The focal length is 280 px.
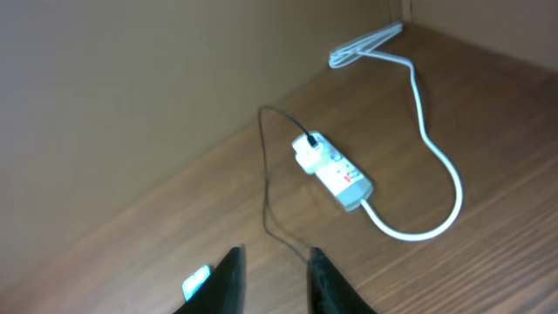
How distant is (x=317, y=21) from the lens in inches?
27.04

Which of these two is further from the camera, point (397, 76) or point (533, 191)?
point (397, 76)

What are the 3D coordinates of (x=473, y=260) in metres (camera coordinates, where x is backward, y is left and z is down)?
(-0.390, -0.275, 0.145)

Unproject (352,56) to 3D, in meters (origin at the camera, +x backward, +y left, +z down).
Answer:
(-0.758, -0.205, -0.269)

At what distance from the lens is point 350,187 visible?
512 millimetres

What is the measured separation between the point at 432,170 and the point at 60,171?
2.657ft

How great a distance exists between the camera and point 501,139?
47.0 centimetres

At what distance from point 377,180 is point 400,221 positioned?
8.8 cm

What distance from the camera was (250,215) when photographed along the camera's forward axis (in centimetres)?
60.2

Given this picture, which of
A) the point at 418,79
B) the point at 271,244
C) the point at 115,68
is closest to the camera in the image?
the point at 271,244

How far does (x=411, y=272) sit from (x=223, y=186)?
0.440 metres

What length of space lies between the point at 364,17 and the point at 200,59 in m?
0.429

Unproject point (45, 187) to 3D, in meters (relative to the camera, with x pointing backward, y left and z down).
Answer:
(-0.683, 0.562, 0.077)

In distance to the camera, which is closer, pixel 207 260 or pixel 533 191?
pixel 533 191

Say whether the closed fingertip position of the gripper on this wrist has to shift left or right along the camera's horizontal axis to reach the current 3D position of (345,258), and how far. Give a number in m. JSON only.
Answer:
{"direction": "right", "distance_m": 0.115}

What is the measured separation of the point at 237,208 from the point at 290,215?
0.437 feet

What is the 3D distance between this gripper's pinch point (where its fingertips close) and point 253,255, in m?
0.475

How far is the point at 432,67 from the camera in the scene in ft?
2.060

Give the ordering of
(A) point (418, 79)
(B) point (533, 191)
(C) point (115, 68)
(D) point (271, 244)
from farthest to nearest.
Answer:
(A) point (418, 79), (C) point (115, 68), (D) point (271, 244), (B) point (533, 191)

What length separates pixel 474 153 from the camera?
0.477 m

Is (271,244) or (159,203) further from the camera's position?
(159,203)

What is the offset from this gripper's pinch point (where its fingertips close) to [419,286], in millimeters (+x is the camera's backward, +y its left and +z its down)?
(-304, -204, 151)

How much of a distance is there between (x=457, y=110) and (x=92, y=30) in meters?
0.707

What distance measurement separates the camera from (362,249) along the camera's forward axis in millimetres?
462

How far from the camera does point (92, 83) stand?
0.582 m

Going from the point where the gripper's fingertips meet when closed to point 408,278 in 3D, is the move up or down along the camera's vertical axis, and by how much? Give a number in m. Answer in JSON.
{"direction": "down", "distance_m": 0.144}

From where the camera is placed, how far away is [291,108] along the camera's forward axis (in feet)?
2.460
